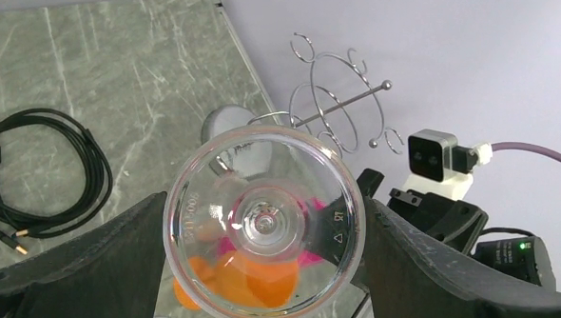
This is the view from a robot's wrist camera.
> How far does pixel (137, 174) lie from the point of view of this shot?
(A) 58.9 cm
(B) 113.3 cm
A
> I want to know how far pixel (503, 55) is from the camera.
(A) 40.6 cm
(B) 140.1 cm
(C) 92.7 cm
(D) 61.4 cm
D
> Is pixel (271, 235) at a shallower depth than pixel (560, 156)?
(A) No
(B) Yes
B
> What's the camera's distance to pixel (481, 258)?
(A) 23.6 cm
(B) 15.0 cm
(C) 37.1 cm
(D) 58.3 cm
C
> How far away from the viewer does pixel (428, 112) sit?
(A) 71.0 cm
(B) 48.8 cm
A
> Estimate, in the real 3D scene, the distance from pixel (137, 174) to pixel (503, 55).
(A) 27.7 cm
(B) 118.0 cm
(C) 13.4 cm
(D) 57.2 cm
D
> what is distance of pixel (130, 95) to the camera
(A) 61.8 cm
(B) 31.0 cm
A
